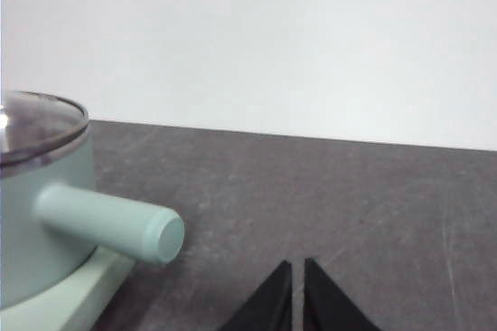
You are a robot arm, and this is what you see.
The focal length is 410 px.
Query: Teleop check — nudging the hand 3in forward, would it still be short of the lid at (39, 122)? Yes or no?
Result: yes
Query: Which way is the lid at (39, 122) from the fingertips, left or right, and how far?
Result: 7.3in left
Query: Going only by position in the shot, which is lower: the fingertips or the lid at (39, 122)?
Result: the fingertips
